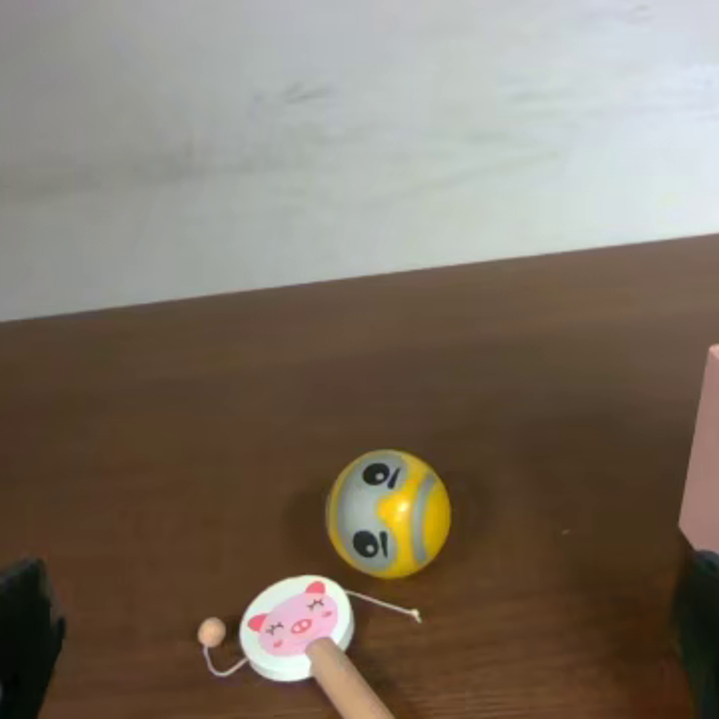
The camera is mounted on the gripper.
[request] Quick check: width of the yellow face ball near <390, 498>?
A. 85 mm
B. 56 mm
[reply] B. 56 mm
